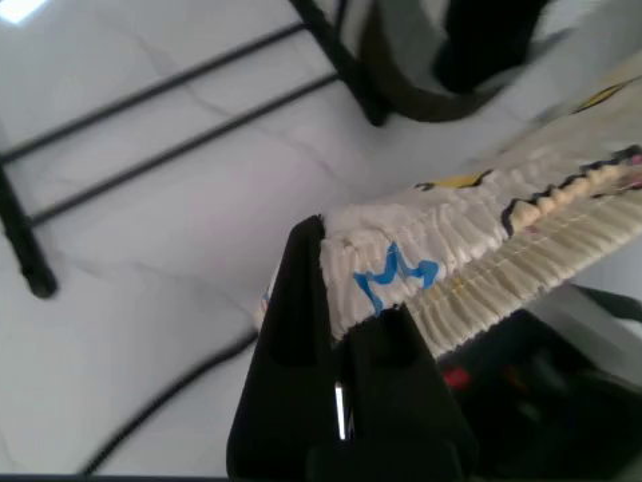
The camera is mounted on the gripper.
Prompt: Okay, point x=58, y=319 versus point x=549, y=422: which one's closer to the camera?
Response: point x=549, y=422

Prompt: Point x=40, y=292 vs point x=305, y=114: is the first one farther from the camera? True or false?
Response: false

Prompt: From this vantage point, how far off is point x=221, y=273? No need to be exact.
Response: 77 cm

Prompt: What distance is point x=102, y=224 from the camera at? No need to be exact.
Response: 76 cm

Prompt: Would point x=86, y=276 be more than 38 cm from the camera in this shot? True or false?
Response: true

